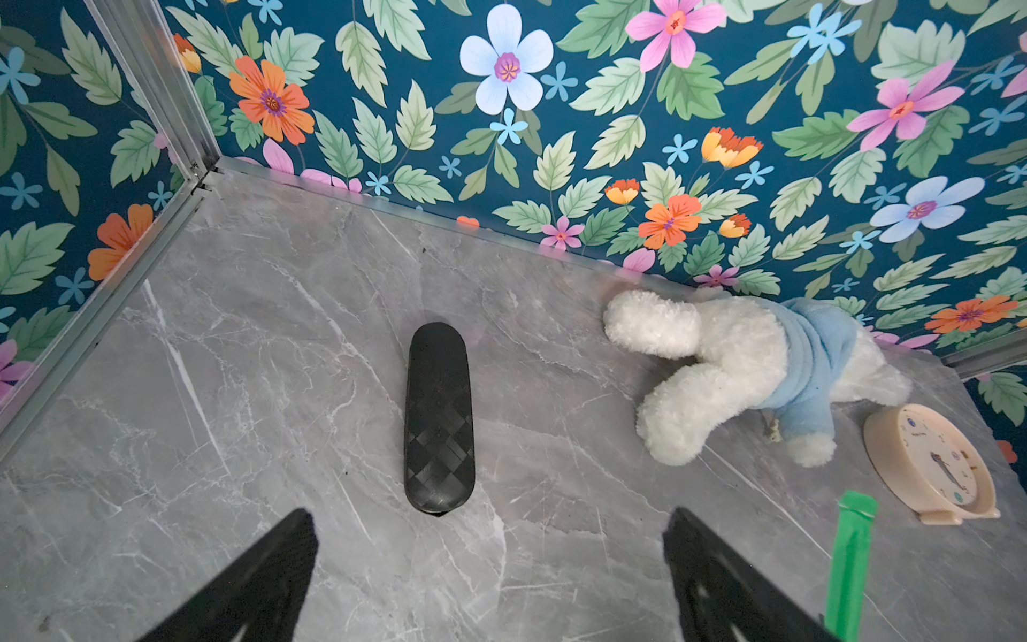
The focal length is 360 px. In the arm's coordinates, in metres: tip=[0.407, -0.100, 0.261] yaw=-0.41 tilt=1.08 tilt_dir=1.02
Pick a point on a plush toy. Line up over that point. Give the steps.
Plush toy: pixel (786, 357)
Going straight down, the gripper lands at: (421, 562)
Offset right in the image ≈ 0.333 m
Offset up in the image ≈ 0.160 m
Image right, in the arm's axes = (cos(yaw), sin(yaw)) = (cos(-0.41), sin(-0.41)) = (0.917, -0.399)
Image up, in the arm's axes = (-sin(yaw), cos(yaw)) = (0.399, 0.917)
Move = offset right × image right + offset up × image up = 0.333 × (0.917, -0.399) + 0.160 × (0.399, 0.917) = (0.369, 0.014) m
Target = tip + move = (0.407, -0.100) + (0.369, 0.014) = (0.776, -0.086) m
Length of the move = √(0.369² + 0.014²) = 0.369 m
Lined up before moving (within 0.02 m)? 0.369 ≥ 0.02, so no
